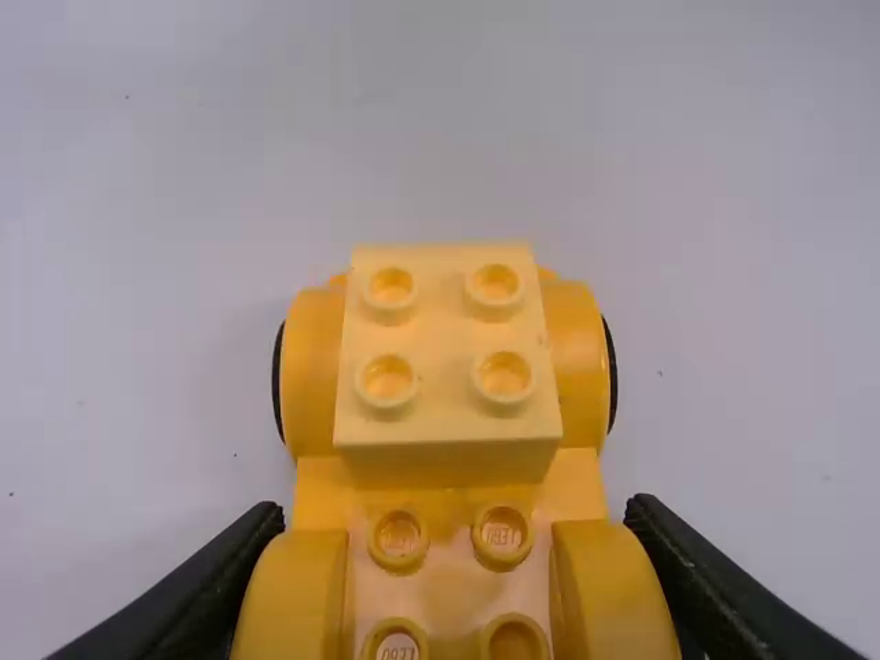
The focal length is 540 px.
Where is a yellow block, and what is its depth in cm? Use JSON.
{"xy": [447, 402], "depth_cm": 7.8}
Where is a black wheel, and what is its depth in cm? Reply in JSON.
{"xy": [277, 399], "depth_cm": 9.8}
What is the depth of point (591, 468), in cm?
9.1
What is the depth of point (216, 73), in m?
0.182
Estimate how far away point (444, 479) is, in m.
0.085
